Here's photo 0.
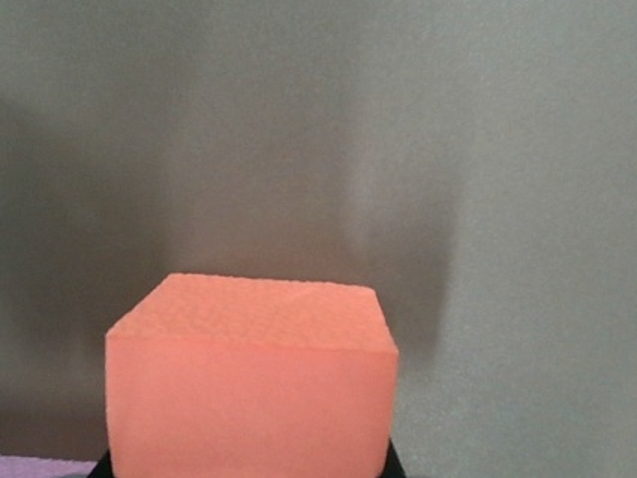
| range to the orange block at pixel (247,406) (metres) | 0.114 |
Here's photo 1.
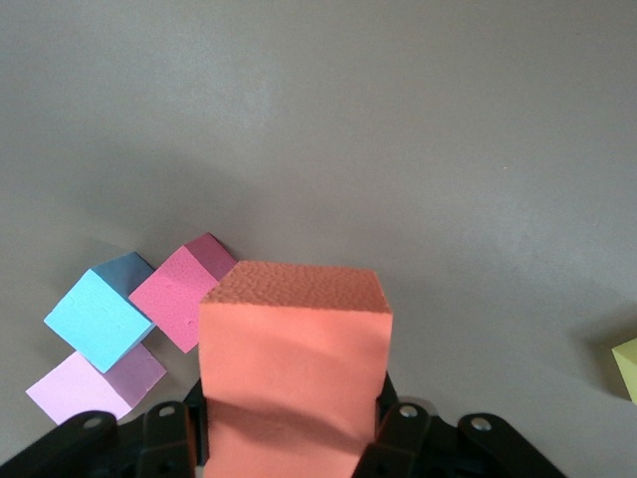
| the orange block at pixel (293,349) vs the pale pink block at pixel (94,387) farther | pale pink block |
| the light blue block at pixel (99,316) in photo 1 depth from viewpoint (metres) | 0.283 |
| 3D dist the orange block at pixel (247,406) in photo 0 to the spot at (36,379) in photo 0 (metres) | 0.100 |
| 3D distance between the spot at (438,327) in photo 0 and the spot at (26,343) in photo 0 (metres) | 0.128 |
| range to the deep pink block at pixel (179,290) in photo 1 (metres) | 0.278 |
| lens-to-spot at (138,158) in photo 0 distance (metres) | 0.169 |
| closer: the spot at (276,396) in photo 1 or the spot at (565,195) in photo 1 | spot at (276,396) in photo 1 |
